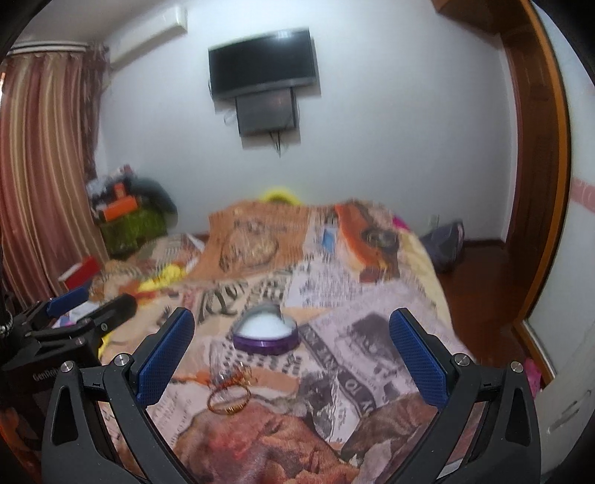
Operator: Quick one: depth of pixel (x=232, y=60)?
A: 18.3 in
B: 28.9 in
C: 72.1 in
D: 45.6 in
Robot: D
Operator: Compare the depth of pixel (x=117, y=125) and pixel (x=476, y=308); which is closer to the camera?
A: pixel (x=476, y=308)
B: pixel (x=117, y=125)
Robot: A
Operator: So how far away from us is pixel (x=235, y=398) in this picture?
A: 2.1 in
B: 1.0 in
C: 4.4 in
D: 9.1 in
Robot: D
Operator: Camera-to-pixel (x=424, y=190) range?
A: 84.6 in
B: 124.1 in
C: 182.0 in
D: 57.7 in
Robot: D
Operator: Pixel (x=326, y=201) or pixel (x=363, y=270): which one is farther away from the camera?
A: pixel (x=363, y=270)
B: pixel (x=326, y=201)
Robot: B
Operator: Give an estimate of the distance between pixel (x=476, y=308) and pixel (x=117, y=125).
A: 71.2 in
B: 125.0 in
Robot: B
